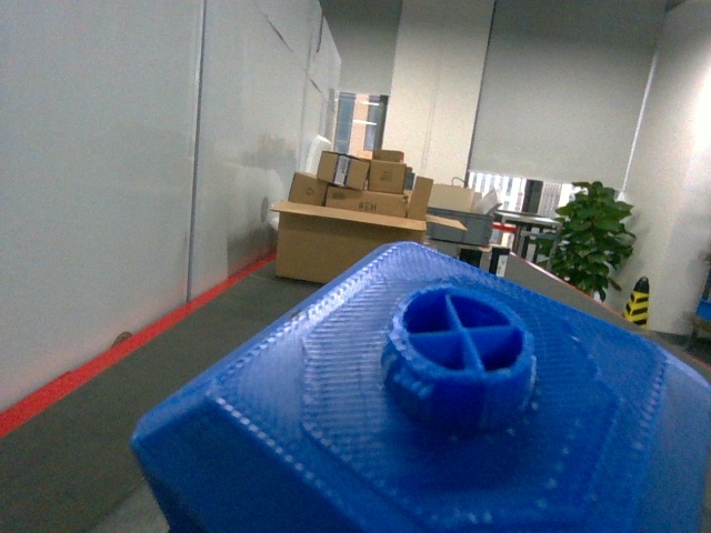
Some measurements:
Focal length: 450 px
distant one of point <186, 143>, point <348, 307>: point <186, 143>
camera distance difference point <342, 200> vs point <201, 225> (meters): 0.283
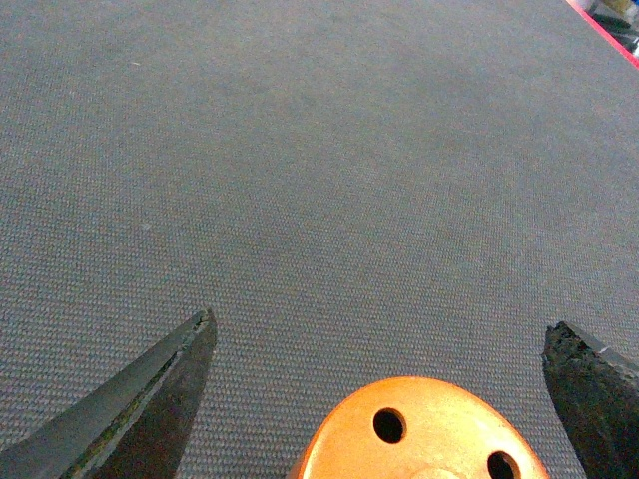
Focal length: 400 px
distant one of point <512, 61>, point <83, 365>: point <512, 61>
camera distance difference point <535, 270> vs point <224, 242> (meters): 0.035
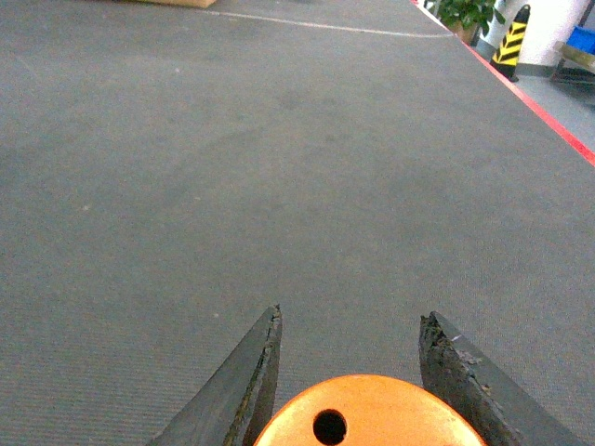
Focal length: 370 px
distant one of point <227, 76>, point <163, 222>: point <227, 76>
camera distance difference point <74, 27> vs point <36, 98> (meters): 0.310
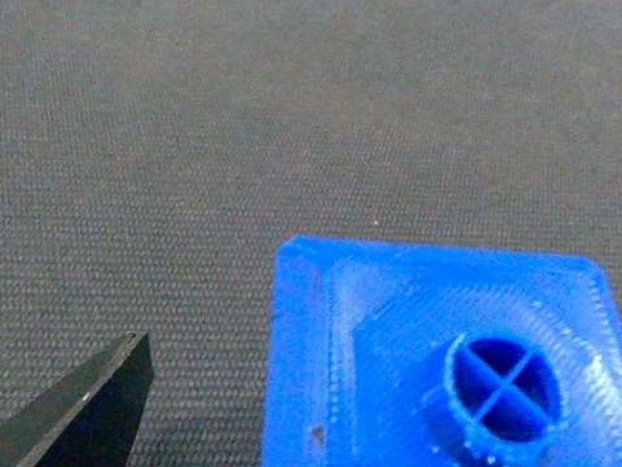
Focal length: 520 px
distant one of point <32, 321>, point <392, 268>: point <32, 321>
